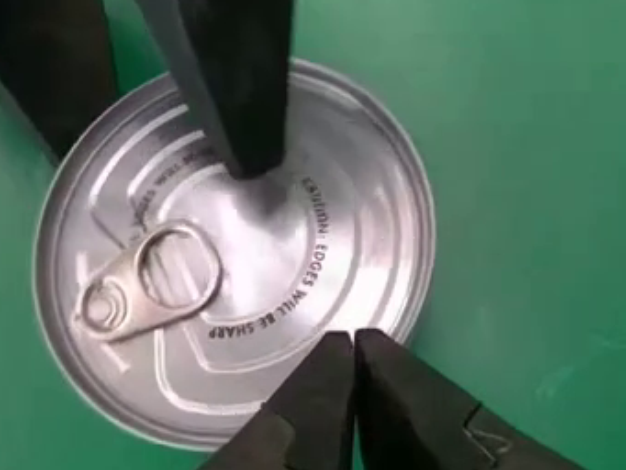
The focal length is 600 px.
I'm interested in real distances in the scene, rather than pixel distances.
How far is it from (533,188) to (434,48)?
0.148 ft

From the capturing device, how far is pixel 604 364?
0.126 metres

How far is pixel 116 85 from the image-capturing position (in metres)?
0.162

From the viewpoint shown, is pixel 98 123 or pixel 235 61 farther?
pixel 98 123

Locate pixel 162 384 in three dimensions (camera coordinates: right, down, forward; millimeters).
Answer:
(-29, 29, 113)

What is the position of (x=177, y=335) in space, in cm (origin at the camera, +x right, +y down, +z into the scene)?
(-2.7, 2.0, 11.6)

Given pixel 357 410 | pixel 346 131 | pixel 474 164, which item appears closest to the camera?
pixel 357 410

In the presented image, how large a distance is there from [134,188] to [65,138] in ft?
0.127

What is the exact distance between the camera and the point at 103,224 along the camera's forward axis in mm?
123

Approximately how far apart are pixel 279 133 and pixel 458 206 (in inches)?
2.08

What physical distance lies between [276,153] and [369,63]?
60 mm

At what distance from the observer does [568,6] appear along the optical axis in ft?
0.502

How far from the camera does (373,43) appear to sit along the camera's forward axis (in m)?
0.159

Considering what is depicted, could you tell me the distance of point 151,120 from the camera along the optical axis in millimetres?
128

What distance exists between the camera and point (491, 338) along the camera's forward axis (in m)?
0.131

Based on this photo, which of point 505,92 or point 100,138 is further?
point 505,92

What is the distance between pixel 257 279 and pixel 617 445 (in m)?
0.081

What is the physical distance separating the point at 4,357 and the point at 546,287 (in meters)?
0.134

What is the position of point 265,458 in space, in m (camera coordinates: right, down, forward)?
(-0.005, 0.023, 0.061)

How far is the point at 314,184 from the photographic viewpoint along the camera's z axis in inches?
4.70

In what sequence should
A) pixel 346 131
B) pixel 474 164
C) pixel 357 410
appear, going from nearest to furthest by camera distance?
pixel 357 410 < pixel 346 131 < pixel 474 164

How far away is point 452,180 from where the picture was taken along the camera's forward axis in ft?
0.472
